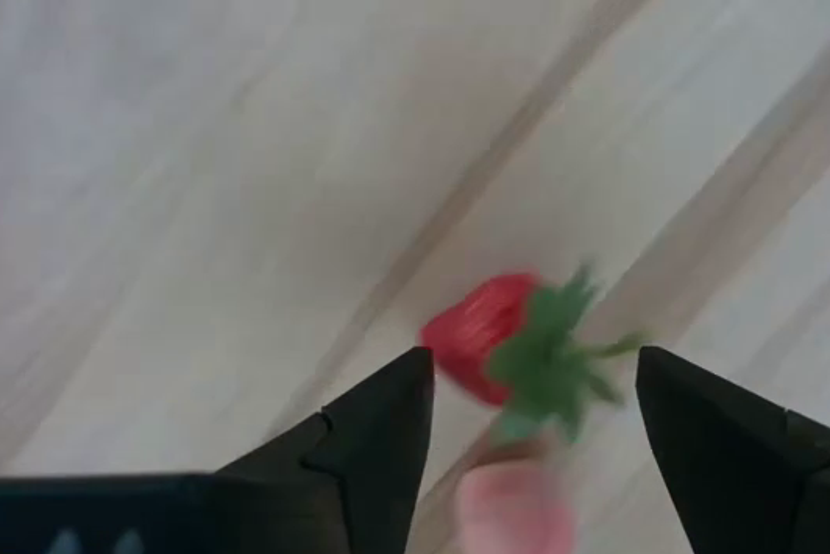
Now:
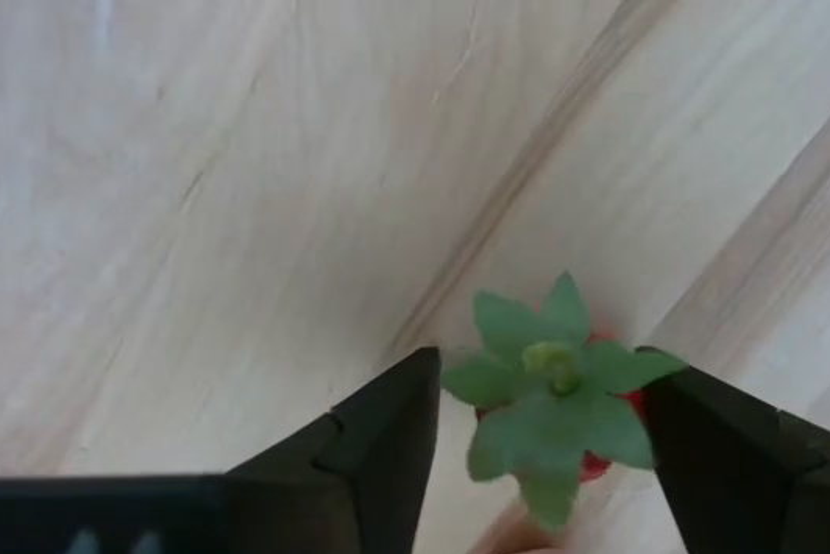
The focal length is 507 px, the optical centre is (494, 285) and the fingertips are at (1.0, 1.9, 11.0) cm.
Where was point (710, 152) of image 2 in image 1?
[675, 123]
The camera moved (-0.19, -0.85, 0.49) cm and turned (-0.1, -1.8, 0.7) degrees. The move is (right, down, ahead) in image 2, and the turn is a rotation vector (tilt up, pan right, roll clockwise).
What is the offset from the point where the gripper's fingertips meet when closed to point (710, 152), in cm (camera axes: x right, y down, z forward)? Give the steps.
Match in image 1: (675, 123)
Lens distortion: small
With the camera's turn undone = (675, 123) rotated by (0.1, 1.8, -0.7) degrees = (691, 118)
Parallax in y = 118 − 152 = -34 px
Pixels from centre = 118 − 285 = -167 px
Depth = (focal length × move down − pixels from centre × move ahead) / parallax = (507 × (-0.85) − (-167) × 0.49) / (-34) = (-430.95 − (-81.83)) / (-34) = -349.12 / (-34) = 10.3 cm
Right of the camera = (x − centre x) × depth / focal length = (710 − 494) × 10.3 / 507 = 4.4 cm
Down from the camera = (y − centre y) × depth / focal length = (152 − 285) × 10.3 / 507 = -2.7 cm
From the fingertips = (right, down, depth) − fingertips = (4.4, -2.7, 10.3) − (1.0, 1.9, 11.0) = (3.4, -4.6, -0.7) cm
If I closed now, would that point be between the fingertips? no
